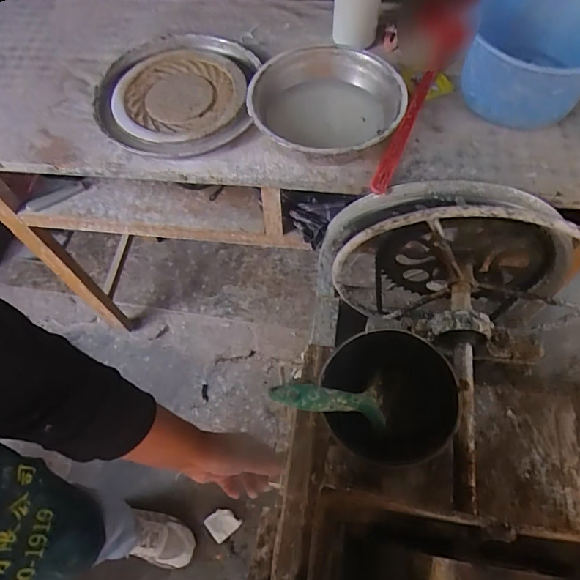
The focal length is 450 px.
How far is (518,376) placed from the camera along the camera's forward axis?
0.551 meters

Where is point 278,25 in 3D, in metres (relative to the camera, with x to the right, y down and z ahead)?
(-0.018, -0.418, 0.709)

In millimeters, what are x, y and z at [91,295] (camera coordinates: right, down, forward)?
(-462, 13, 1045)

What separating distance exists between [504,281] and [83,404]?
1.608 ft

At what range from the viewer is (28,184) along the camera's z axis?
76.0cm

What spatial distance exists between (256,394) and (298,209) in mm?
667

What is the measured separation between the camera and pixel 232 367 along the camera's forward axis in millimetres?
1249

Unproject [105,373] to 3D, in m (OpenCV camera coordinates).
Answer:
(-0.183, 0.083, 0.444)

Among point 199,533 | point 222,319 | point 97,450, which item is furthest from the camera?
point 222,319

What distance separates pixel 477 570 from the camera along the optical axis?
31.3 cm

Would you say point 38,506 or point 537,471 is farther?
point 38,506

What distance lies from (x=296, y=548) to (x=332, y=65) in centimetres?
59.0

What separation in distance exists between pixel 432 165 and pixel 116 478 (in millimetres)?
1025

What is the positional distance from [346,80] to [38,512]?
2.299 feet

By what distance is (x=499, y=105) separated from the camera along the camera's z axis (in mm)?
568

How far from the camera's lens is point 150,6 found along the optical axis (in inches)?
28.28

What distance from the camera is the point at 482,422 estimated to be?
50.8cm

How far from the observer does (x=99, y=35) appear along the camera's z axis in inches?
27.78

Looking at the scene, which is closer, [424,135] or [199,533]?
[424,135]

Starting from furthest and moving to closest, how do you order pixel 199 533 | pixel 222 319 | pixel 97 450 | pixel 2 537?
pixel 222 319 → pixel 199 533 → pixel 2 537 → pixel 97 450

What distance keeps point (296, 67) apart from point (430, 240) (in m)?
0.296

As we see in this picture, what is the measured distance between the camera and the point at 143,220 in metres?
0.752

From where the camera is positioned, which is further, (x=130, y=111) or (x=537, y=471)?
(x=130, y=111)
